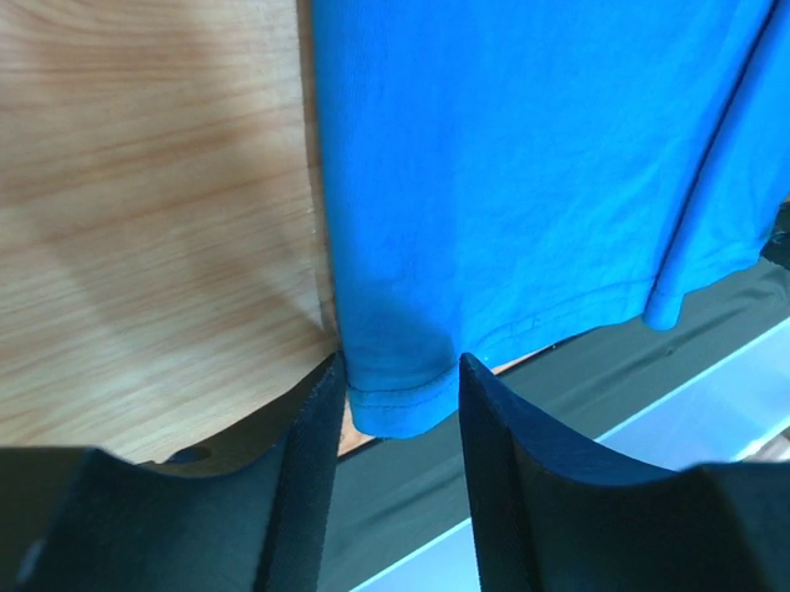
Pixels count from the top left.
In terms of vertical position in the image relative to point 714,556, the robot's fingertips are further up.
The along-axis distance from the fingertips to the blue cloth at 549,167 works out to 37 millimetres.
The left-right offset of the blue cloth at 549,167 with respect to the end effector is 43 millimetres to the right.
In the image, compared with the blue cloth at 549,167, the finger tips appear lower.
